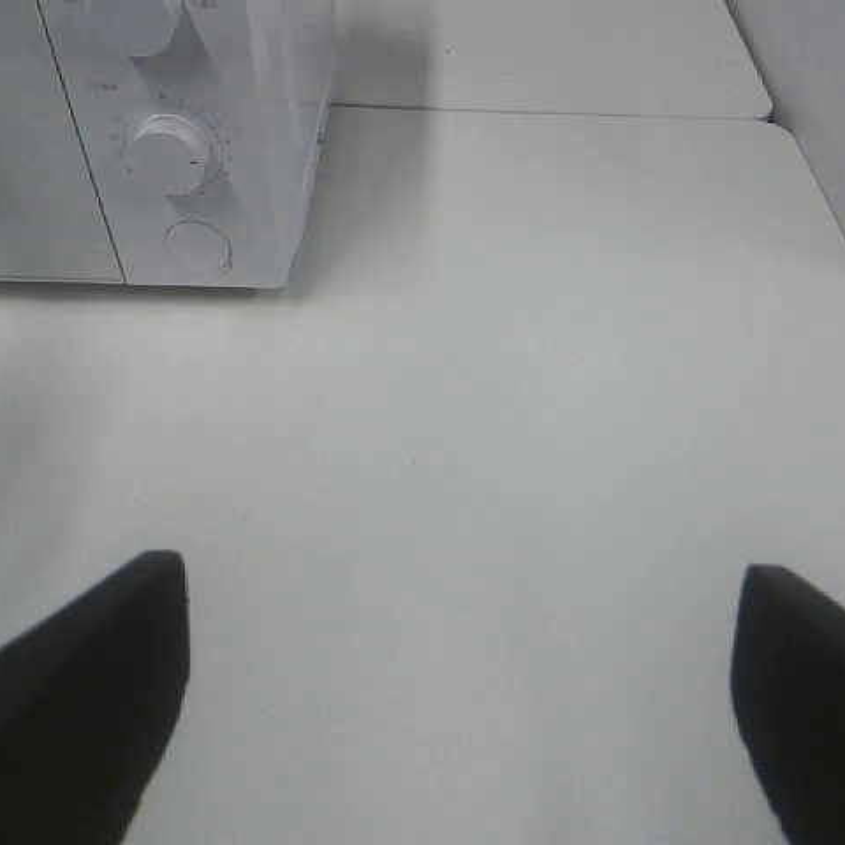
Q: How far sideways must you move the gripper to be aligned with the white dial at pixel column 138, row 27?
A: left: 14.0 centimetres
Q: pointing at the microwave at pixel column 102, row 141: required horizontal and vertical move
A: left: 17.8 centimetres, then up: 3.0 centimetres
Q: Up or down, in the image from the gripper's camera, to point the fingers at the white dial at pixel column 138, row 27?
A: up
